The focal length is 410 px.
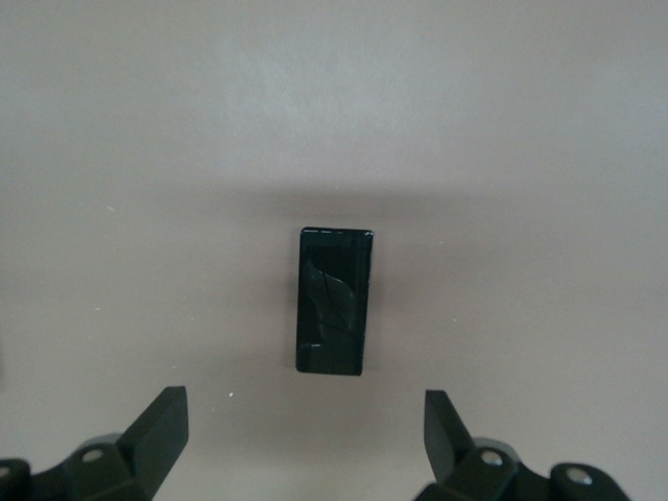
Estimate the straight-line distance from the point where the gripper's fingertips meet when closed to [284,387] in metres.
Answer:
0.31

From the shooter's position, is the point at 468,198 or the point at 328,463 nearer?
the point at 468,198

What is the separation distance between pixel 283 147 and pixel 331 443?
337 millimetres

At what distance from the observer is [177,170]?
39.0 centimetres

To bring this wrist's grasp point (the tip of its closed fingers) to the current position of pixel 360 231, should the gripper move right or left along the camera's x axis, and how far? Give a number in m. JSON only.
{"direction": "right", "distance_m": 0.034}

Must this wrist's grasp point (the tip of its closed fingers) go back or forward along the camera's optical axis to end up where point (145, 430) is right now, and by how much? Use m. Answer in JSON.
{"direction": "back", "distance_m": 0.045}

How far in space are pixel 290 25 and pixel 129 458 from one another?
359 mm

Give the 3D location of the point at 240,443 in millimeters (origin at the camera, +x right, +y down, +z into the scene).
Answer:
(-112, 223, 470)

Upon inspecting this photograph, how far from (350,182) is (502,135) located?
0.15m

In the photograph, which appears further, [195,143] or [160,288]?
[160,288]

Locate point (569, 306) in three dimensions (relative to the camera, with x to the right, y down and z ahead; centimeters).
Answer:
(24.9, 5.8, 42.9)

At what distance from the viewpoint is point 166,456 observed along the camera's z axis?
13.2cm

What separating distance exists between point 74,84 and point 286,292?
27.9 centimetres

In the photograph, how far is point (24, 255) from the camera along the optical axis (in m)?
0.41

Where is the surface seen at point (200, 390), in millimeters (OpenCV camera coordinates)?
(-153, 156, 452)

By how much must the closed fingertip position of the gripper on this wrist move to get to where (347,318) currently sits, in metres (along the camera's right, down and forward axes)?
(0.021, 0.009, 0.253)

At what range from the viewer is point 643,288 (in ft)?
1.39

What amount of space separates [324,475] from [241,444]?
0.348ft

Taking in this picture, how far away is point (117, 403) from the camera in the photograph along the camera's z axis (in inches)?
17.90

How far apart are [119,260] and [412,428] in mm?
372

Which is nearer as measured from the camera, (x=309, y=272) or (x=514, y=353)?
(x=309, y=272)

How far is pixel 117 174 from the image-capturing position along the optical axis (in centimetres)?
39.1

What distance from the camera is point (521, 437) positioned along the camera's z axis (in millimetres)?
470

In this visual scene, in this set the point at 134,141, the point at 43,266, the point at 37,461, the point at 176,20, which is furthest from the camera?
the point at 37,461

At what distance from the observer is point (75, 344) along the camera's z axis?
43.6 centimetres

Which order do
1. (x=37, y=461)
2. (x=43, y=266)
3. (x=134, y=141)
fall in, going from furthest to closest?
(x=37, y=461), (x=43, y=266), (x=134, y=141)

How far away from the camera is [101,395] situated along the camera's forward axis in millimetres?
452
